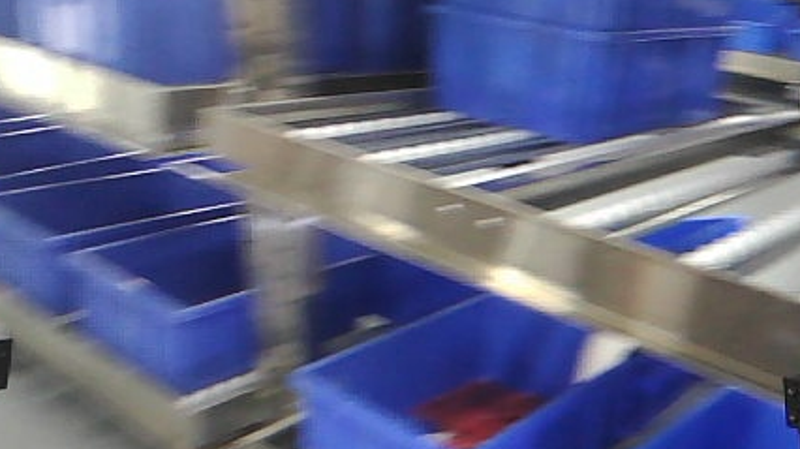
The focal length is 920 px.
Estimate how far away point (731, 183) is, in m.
1.25
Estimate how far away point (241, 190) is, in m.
2.30
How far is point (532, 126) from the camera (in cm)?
147.3
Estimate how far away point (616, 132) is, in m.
1.39
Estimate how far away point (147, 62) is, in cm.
143.9
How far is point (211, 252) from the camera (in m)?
1.95
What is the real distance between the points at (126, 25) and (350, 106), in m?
0.41
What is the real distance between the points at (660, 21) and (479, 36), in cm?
30.1
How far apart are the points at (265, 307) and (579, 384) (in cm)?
59.1
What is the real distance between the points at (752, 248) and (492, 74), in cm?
64.9
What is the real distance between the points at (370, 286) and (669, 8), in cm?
83.2
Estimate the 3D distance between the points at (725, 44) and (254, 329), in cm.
96.9
